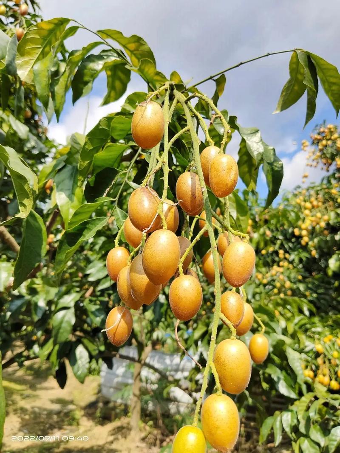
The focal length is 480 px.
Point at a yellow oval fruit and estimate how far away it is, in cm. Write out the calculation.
Pixel: (233, 365)
Endpoints: (229, 338), (237, 394)
Apparent size = √((237 - 229)² + (394 - 338)²) = 57 px
Real size ≈ 3.1 cm
Distance = focal length × real size / apparent size = 480 × 3.1 / 57 = 26.1 cm
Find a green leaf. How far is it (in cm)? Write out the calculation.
Pixel: (30, 248)
Endpoints: (15, 288), (38, 215)
Apparent size = √((38 - 15)² + (288 - 215)²) = 77 px
Real size ≈ 5.8 cm
Distance = focal length × real size / apparent size = 480 × 5.8 / 77 = 36.2 cm
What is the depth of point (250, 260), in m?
0.291
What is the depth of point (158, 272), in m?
0.274
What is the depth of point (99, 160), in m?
0.399
